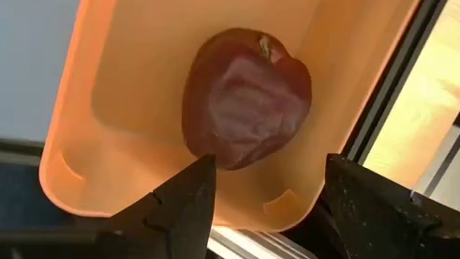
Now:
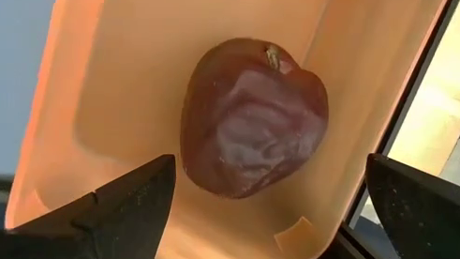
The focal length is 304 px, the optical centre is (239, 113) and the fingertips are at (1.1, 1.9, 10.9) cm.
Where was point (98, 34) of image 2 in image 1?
[113, 23]
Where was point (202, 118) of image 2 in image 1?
[199, 97]
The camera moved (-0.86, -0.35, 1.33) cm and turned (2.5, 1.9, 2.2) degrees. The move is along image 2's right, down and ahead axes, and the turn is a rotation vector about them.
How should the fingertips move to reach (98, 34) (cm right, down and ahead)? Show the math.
In image 1: (113, 23)
Lens distortion: small
Without the rotation = (113, 23) rotated by (-2.5, -1.9, -2.2) degrees = (99, 41)
Parallax in y = 41 - 34 = 7 px, too small to triangulate
Estimated depth: about 12.5 cm
Right of the camera = (x - centre x) * depth / focal length = (98 - 239) * 12.5 / 304 = -5.8 cm
Down from the camera = (y - centre y) * depth / focal length = (34 - 113) * 12.5 / 304 = -3.2 cm
From the fingertips = (right, down, depth) - fingertips = (-5.8, -3.2, 12.5) - (1.1, 1.9, 10.9) = (-6.9, -5.1, 1.6) cm
Between the fingers? no
